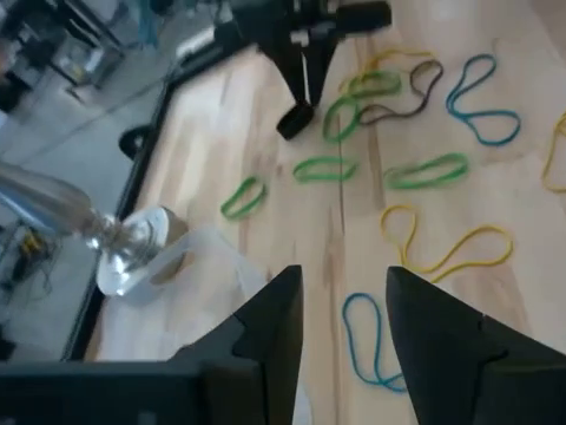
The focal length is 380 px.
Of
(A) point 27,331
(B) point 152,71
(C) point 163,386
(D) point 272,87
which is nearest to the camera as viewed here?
(C) point 163,386

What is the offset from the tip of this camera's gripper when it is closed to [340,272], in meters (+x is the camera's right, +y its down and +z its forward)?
(0.034, 0.034, 0.233)

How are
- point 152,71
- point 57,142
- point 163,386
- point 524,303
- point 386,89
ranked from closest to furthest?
point 163,386 → point 524,303 → point 386,89 → point 152,71 → point 57,142

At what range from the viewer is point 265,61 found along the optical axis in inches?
24.88

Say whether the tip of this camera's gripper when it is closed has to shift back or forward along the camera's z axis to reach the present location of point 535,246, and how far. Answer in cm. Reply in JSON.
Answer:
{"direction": "forward", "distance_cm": 14.9}

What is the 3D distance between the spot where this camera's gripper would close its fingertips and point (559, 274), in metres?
0.215

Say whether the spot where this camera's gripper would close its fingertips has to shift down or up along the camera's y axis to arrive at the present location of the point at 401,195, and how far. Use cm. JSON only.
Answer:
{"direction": "up", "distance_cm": 3.6}

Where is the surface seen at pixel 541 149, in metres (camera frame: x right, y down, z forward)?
(0.209, -0.051, 0.292)

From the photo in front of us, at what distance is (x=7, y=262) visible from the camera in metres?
2.908

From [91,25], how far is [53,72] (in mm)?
728

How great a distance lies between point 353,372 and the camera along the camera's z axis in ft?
0.944

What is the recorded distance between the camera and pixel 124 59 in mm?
4231

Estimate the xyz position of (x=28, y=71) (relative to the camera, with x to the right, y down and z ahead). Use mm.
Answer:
(-2714, -1511, 4283)

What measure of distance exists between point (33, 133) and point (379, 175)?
5206 mm

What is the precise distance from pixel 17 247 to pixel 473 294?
3.409m

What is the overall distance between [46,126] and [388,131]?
16.416ft

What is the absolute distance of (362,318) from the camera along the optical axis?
1.005ft

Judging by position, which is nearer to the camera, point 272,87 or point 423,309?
point 423,309

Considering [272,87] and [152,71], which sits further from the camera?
[152,71]

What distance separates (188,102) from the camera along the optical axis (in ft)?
2.364

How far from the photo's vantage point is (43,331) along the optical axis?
2.285 m

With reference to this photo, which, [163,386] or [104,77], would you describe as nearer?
[163,386]

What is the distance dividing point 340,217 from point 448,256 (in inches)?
4.52

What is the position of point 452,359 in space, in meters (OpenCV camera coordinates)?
(0.030, 0.026, 0.065)

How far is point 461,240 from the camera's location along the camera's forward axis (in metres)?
0.292

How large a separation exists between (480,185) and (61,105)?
17.075 feet

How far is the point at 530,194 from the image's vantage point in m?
0.279
